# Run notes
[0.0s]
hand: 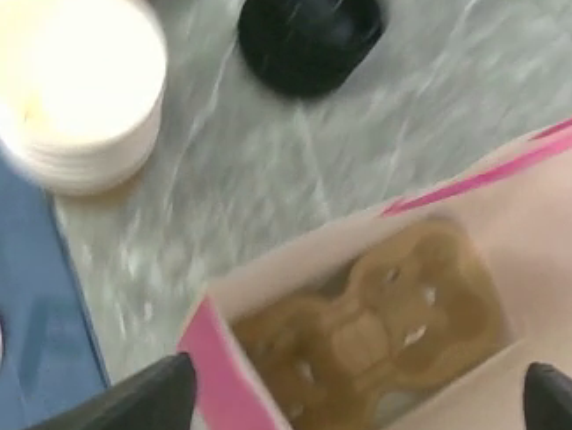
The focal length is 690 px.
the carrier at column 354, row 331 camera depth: 44.4 cm
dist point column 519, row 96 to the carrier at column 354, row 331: 27.8 cm
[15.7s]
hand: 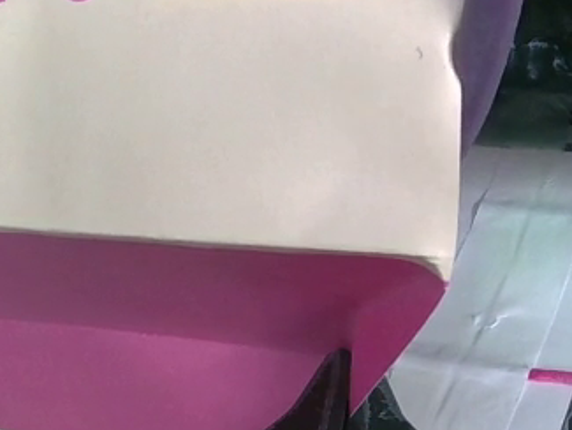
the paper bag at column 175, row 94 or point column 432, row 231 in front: point column 432, row 231
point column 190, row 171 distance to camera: 13.0 cm
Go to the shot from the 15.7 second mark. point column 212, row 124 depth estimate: 13.0 cm
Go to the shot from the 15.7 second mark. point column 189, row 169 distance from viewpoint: 13.0 cm
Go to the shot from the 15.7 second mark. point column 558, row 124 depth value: 19.3 cm
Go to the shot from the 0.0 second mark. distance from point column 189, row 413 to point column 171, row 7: 45.1 cm
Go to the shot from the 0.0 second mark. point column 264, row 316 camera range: 44.7 cm
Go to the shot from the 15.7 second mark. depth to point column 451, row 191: 10.7 cm
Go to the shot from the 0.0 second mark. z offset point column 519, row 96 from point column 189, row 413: 44.0 cm
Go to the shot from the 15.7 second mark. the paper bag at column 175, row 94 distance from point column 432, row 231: 5.8 cm
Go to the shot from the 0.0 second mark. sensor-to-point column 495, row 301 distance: 47.5 cm
